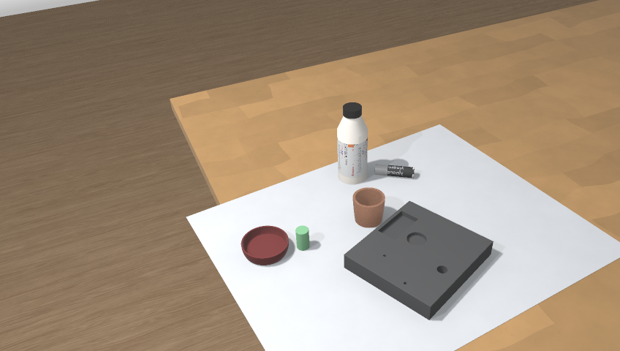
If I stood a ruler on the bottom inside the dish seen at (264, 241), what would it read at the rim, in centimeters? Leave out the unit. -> 1.3
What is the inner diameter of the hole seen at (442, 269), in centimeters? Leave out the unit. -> 1.4
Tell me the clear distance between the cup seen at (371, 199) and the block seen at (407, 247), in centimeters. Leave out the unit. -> 1.6
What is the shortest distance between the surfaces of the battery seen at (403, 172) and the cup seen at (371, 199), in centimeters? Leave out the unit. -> 8.8
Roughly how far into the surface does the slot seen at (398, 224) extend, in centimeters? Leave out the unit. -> 0.8
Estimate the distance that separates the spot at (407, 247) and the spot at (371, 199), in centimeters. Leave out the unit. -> 11.8
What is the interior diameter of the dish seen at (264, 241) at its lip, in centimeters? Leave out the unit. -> 6.5
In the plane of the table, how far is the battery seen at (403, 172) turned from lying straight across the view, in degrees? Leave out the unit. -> 13
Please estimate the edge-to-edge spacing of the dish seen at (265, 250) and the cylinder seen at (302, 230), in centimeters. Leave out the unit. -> 1.1
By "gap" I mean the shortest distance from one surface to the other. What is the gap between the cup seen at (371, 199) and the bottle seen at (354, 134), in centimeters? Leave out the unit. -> 6.6
